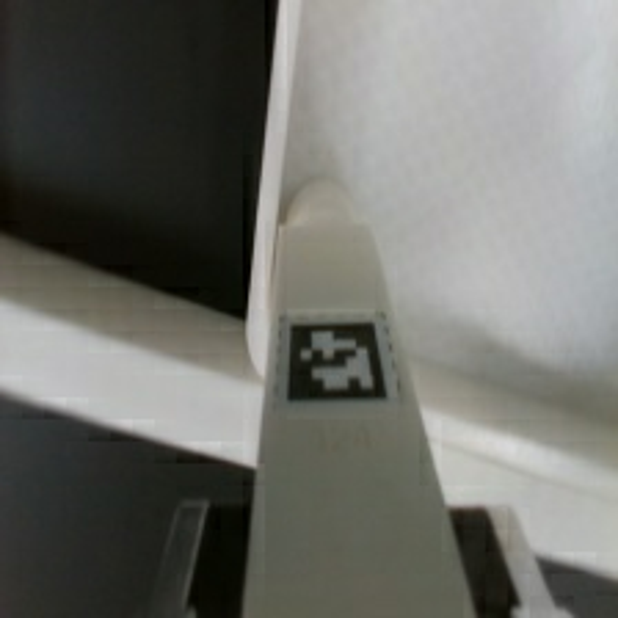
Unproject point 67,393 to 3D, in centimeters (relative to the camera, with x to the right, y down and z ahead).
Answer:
(-9.0, 1.8, 16.1)

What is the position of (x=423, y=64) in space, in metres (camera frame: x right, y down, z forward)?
(0.041, -0.050, 0.163)

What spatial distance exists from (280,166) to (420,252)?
2.60 inches

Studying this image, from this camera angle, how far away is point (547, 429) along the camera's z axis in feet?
0.59

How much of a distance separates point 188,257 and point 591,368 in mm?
176

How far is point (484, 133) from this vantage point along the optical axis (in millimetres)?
169

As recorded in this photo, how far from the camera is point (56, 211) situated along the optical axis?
177mm

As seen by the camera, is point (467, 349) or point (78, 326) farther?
point (467, 349)

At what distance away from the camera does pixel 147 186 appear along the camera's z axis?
0.574 ft

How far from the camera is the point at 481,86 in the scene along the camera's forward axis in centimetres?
16.5

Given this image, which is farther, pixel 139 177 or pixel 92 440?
pixel 92 440

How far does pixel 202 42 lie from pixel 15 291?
0.09 metres

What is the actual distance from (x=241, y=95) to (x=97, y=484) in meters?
0.12

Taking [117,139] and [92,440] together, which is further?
[92,440]

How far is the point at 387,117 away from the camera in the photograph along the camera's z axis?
0.550ft

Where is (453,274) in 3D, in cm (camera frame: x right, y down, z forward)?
(5.9, -0.7, 18.2)

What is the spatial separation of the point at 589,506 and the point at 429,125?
0.354 feet

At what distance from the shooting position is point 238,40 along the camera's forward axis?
16.3cm

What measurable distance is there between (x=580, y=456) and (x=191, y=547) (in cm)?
15.9

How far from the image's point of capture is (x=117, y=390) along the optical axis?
6.35 inches

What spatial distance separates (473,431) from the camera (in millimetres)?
169
